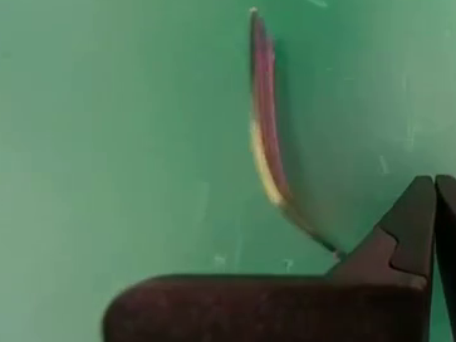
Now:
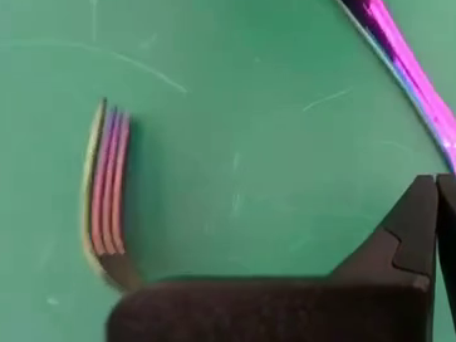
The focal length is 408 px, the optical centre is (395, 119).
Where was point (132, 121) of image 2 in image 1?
[278, 44]
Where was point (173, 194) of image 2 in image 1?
[337, 128]
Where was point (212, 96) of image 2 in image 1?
[363, 6]
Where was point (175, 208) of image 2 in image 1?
[342, 144]
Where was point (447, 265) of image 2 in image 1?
on the gripper
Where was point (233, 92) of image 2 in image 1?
out of view
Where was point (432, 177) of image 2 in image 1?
on the gripper
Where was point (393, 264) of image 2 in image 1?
on the gripper
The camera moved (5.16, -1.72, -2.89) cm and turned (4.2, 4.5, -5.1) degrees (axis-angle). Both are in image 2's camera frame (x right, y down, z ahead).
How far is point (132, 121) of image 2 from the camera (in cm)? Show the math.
In image 1: (278, 44)
Lens distortion: small
With the camera's turn undone = (278, 44) rotated by (-4.2, -4.5, 5.1) degrees = (250, 61)
Parallax in x = 250 − 132 = 118 px
Pixels from centre = 250 − 395 = -145 px
Depth = (focal length × move right − pixels from centre × move ahead) / parallax = (408 × 5.16 − (-145) × (-2.89)) / 118 = (2105.28 − 419.05) / 118 = 1686.23 / 118 = 14.3 cm
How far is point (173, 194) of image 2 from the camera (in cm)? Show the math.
In image 1: (337, 128)
Lens distortion: small
With the camera's turn undone = (337, 128) rotated by (-4.2, -4.5, 5.1) degrees = (302, 152)
Parallax in x = 302 − 173 = 129 px
Pixels from centre = 302 − 395 = -93 px
Depth = (focal length × move right − pixels from centre × move ahead) / parallax = (408 × 5.16 − (-93) × (-2.89)) / 129 = (2105.28 − 268.77) / 129 = 1836.51 / 129 = 14.2 cm
